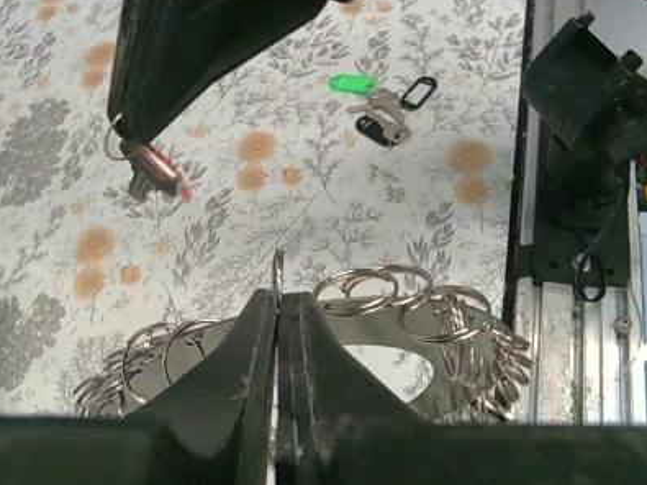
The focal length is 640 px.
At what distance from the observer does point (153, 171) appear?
193 millimetres

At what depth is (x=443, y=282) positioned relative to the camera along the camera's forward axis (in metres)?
0.518

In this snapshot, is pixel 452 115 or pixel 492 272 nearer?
pixel 492 272

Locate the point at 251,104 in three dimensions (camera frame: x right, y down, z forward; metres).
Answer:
(-0.076, -0.145, 0.660)

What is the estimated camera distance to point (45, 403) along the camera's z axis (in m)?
0.506

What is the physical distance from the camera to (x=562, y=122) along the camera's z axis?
44.3 cm

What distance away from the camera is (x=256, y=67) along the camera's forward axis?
2.258ft

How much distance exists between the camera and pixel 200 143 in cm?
63.9

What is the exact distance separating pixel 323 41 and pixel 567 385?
1.428 feet

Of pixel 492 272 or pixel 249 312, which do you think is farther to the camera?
pixel 492 272

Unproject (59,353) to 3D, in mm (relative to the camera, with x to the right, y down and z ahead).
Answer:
(-224, 94, 530)

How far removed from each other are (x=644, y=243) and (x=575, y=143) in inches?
5.03

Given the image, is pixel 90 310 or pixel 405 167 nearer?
pixel 90 310

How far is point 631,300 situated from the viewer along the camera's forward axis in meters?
0.488

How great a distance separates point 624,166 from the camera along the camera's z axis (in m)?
0.502

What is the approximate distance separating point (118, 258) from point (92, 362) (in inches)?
3.98

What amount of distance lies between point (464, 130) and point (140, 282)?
1.077 feet

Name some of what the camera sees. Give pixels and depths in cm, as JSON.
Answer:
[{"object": "red key", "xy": [158, 171], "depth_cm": 19.3}, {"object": "green key", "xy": [351, 84], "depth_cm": 65.3}, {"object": "black key", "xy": [418, 90], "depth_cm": 63.5}]
